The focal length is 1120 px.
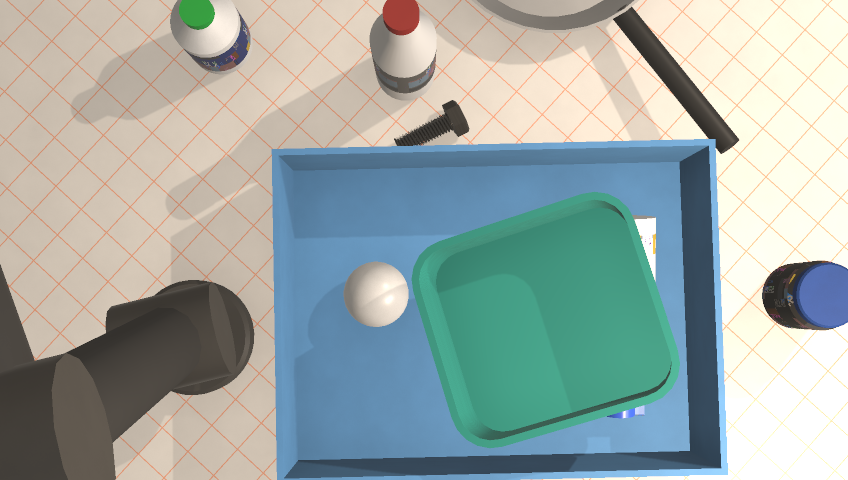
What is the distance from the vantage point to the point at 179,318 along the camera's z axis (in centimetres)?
93.9

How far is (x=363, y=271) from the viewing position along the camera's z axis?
3.510 ft

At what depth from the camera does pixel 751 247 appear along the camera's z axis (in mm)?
1126

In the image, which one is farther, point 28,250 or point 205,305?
point 28,250

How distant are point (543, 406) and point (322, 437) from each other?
237 millimetres

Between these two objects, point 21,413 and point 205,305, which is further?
point 205,305

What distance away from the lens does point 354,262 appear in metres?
1.12

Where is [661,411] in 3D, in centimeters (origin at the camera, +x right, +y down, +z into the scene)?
(23.6, 17.0, 111.4)

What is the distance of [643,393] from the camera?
3.170 ft

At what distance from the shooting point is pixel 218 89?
3.723 ft

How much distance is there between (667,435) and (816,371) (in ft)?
0.53

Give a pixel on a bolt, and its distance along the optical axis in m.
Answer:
(437, 126), 1.111 m

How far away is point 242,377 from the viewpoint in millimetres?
1118

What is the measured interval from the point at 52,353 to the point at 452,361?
16.28 inches

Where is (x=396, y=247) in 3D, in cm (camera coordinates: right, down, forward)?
(-2.8, 0.8, 112.3)

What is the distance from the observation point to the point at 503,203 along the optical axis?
1.12 meters

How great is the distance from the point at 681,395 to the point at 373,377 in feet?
1.01

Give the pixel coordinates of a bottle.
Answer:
[403,50]

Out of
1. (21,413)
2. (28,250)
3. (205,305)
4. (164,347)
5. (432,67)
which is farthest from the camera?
(28,250)
